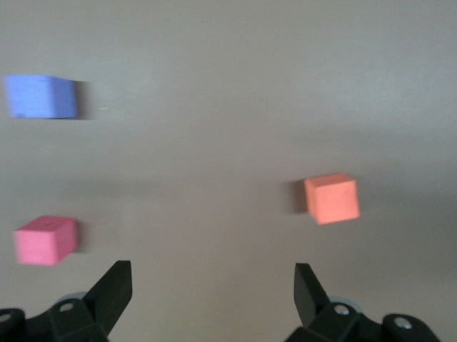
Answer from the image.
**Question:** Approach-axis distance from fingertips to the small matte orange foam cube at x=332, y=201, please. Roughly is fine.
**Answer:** Roughly 25 centimeters ahead of the tips.

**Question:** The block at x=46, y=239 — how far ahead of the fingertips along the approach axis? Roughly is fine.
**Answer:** 27 centimeters from the fingertips.

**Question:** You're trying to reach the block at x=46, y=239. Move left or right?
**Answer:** Hmm, left.

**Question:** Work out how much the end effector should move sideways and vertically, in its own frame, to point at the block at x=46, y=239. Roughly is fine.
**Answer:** It's 28 centimeters left and 7 centimeters down in the gripper's frame.

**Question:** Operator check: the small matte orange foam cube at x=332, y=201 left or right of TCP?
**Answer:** Right, that's it.

